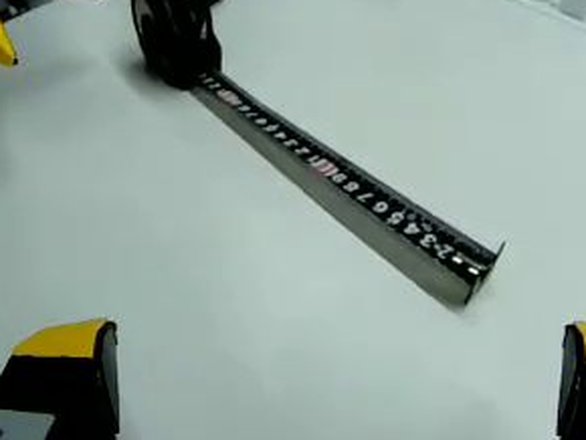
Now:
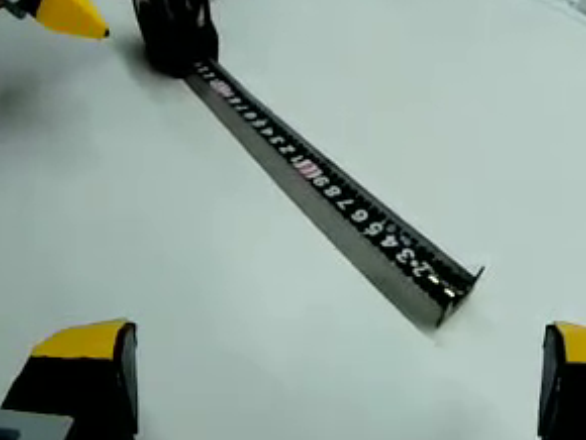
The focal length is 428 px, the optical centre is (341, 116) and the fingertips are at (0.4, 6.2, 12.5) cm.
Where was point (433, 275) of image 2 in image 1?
[456, 256]
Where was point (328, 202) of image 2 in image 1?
[348, 197]
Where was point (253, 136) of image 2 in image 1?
[266, 140]
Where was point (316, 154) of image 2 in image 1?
[331, 153]
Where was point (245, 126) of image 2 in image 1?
[256, 131]
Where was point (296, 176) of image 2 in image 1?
[313, 175]
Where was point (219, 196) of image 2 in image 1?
[228, 198]
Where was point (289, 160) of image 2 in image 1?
[306, 160]
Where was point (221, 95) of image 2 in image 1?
[229, 104]
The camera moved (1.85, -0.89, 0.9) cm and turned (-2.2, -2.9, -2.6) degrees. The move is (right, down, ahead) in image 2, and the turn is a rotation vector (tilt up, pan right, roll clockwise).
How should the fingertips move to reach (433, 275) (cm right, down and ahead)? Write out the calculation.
Match in image 1: (456, 256)
Lens distortion: significant, but it mostly cancels in the depth
Without the rotation = (456, 256) rotated by (2.2, 2.9, 2.6) degrees = (472, 245)
Parallax in x = 472 − 433 = 39 px
Pixels from centre = 472 − 341 = 131 px
Depth = (focal length × move right − pixels from centre × move ahead) / parallax = (428 × 1.85 − 131 × 0.9) / 39 = (791.8 − 117.9) / 39 = 673.9 / 39 = 17.3 cm
Right of the camera ≈ 4.0 cm
Down from the camera ≈ 6.9 cm
From the fingertips = (right, down, depth) − fingertips = (4.0, 6.9, 17.3) − (0.4, 6.2, 12.5) = (3.6, 0.7, 4.8) cm
Between the fingers? no
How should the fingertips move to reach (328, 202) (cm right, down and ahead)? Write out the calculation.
Match in image 1: (348, 197)
Lens distortion: small
Without the rotation = (348, 197) rotated by (2.2, 2.9, 2.6) degrees = (366, 181)
Parallax in x = 366 − 328 = 38 px
Pixels from centre = 366 − 341 = 25 px
Depth = (focal length × move right − pixels from centre × move ahead) / parallax = (428 × 1.85 − 25 × 0.9) / 38 = (791.8 − 22.5) / 38 = 769.3 / 38 = 20.2 cm
Right of the camera = (x − centre x) × depth / focal length = (328 − 341) × 20.2 / 428 = -0.6 cm
Down from the camera = (y − centre y) × depth / focal length = (202 − 116) × 20.2 / 428 = 4.1 cm
From the fingertips = (right, down, depth) − fingertips = (-0.6, 4.1, 20.2) − (0.4, 6.2, 12.5) = (-1.0, -2.1, 7.7) cm
Between the fingers? no
